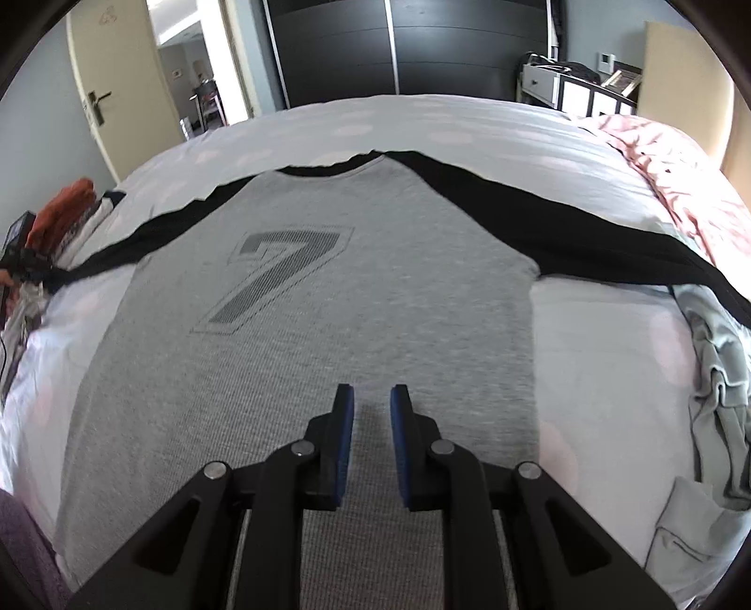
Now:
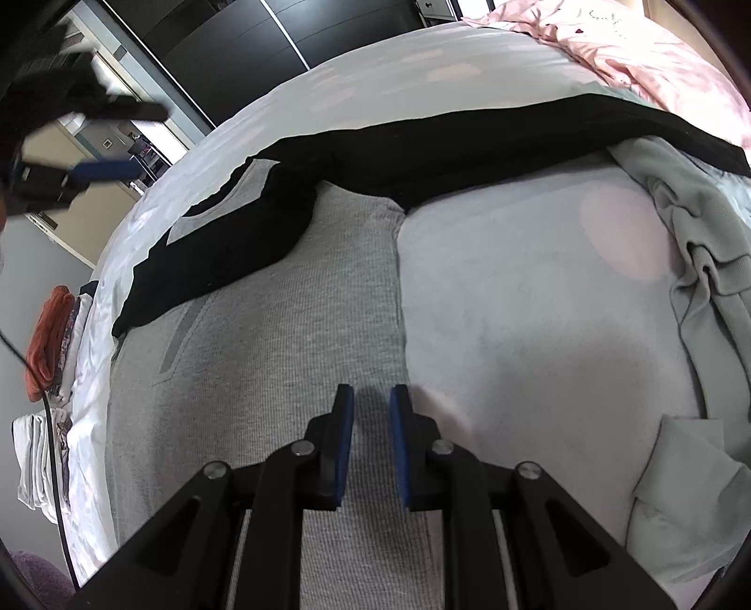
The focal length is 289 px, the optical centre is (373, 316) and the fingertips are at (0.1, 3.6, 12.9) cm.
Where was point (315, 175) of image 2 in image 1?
[454, 203]
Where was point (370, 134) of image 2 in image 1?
[502, 191]
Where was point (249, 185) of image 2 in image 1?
[369, 176]
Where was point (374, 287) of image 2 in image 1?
[519, 330]
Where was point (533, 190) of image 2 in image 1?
[622, 298]
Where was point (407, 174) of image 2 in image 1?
[543, 245]
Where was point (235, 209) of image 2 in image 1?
[346, 192]
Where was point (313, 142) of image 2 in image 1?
[448, 171]
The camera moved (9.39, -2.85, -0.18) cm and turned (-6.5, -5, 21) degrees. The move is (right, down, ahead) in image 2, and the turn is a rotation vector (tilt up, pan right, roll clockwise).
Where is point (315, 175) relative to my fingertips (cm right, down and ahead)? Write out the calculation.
In image 1: (454, 203)
Lens distortion: too large to triangulate
Estimated depth ≈ 22.0 cm
Right of the camera ≈ -4.9 cm
Down from the camera ≈ -12.0 cm
From the fingertips = (right, down, depth) - fingertips = (-4.9, -12.0, 22.0) - (0.1, 3.6, 12.9) = (-5.0, -15.6, 9.1) cm
Between the fingers? no
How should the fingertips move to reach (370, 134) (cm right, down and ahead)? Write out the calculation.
In image 1: (502, 191)
Lens distortion: too large to triangulate
Estimated depth ≈ 22.2 cm
Right of the camera ≈ -0.2 cm
Down from the camera ≈ -16.4 cm
From the fingertips = (right, down, depth) - fingertips = (-0.2, -16.4, 22.2) - (0.1, 3.6, 12.9) = (-0.3, -20.0, 9.3) cm
Between the fingers? no
